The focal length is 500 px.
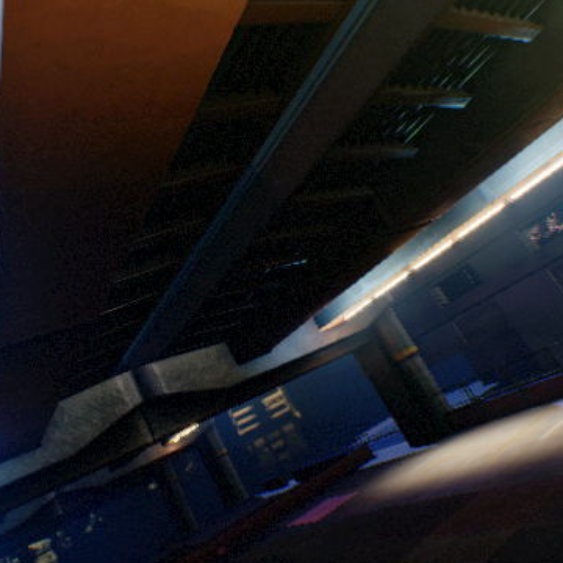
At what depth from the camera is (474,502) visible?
1510 centimetres

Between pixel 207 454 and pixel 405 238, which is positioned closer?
pixel 405 238

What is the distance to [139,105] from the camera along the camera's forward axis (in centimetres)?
484

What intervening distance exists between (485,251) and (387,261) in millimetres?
16423

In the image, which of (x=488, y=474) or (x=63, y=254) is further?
(x=488, y=474)

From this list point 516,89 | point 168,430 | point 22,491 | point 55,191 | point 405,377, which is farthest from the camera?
point 405,377

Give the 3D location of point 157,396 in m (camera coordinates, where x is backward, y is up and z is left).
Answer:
(-19.86, -4.77, 5.20)

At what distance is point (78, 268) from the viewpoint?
698 centimetres

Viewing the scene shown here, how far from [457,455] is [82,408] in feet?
51.0

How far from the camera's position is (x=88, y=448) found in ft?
61.3

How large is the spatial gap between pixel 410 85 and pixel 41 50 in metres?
9.47

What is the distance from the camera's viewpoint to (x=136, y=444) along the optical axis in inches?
777

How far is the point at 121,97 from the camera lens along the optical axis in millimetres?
4607

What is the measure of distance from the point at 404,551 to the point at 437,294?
28.1 meters

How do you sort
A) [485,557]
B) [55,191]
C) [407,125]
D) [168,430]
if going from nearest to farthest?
[55,191], [485,557], [407,125], [168,430]

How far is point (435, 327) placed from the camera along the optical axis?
3998 cm

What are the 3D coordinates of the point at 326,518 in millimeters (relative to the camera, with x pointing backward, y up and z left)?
(-22008, -10454, -1811)

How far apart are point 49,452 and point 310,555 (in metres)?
9.94

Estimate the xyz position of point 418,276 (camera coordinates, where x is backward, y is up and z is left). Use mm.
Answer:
(-40016, 263, -9916)

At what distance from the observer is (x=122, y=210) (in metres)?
6.29

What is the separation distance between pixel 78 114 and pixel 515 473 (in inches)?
643

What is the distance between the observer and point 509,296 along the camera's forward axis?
1399 inches

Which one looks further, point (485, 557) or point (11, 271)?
point (485, 557)
